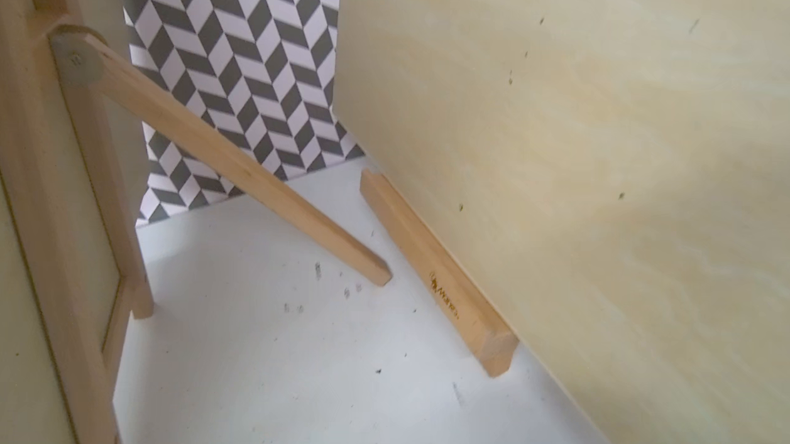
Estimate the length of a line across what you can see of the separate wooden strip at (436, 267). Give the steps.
Physical size ≈ 19.6 cm
Edges: (363, 170), (509, 365)
Size in pixels = √((509 − 363)² + (365 − 170)²) = 244 px
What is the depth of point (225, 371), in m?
0.31
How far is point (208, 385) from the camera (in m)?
0.30
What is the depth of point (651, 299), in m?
0.17
